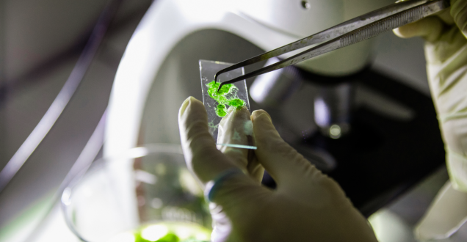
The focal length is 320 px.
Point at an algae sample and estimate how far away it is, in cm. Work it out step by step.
Pixel: (224, 97)
Opposite edges: (207, 83), (238, 107)
Span in pixels = √((238 − 207)² + (107 − 83)²) = 39 px
True span ≈ 2.2 cm
Depth = focal length × true span / span in pixels = 320 × 2.2 / 39 = 18.1 cm
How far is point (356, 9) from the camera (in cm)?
19.8
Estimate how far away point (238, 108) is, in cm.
18.2
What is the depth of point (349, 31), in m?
0.178
